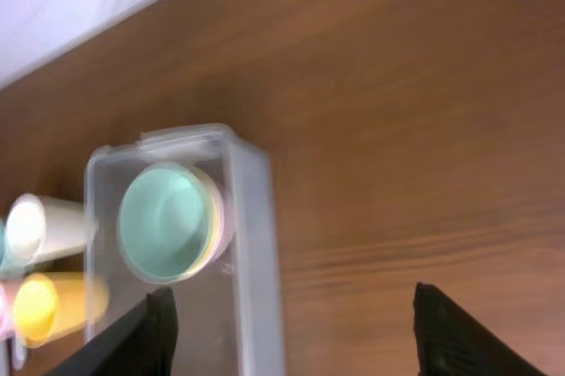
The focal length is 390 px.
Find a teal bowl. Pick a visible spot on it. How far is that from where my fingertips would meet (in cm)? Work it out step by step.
Where the fingertips would meet: at (284, 308), depth ≈ 9.5 cm
Teal bowl: at (163, 220), depth ≈ 46.0 cm
Ahead = object depth - fingertip depth = 46.0 - 9.5 = 36.5 cm
Right of the fingertips ≈ -14.2 cm
Down from the fingertips ≈ 3.1 cm
Straight-line distance = sqrt(ahead^2 + right^2 + down^2) = sqrt(36.5^2 + (-14.2)^2 + 3.1^2) = 39.3 cm
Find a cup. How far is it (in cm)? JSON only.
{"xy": [51, 300], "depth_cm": 47.4}
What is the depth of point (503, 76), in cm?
35.9
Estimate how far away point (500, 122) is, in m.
0.35
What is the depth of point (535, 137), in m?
0.34
